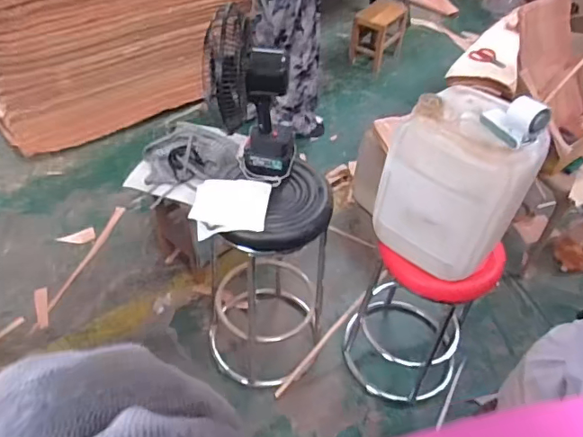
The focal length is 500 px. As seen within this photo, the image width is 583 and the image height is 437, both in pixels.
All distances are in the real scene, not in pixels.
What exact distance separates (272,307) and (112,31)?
5.224 feet

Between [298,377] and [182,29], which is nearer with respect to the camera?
[298,377]

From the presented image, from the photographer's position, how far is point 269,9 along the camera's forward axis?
2.33 m

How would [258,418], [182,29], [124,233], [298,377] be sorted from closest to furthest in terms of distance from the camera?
1. [258,418]
2. [298,377]
3. [124,233]
4. [182,29]

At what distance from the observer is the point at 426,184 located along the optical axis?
3.797 feet

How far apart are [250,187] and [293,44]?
4.584ft

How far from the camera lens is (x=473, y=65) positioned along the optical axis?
267.7 centimetres

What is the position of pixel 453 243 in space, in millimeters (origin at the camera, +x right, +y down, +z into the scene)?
(397, 60, 1226)

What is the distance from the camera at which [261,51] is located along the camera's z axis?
110.1 centimetres

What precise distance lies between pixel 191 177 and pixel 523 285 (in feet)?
5.47

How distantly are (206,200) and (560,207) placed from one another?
1577mm

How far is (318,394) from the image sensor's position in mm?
1775

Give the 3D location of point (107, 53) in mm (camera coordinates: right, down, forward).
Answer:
(-938, -841, 2554)

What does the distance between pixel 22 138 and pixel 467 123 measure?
2225 millimetres

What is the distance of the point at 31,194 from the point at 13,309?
27.66 inches

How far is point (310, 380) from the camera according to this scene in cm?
178.9

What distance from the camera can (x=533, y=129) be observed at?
3.286 ft

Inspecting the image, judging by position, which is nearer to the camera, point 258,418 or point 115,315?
point 258,418

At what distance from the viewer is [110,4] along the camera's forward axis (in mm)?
2396

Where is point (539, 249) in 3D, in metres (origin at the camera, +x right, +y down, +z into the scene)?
(1.223, 0.153, 2.473)

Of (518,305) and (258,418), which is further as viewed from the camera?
(518,305)

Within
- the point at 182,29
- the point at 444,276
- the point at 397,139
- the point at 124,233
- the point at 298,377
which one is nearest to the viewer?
the point at 397,139

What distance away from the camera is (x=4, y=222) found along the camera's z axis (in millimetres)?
2257
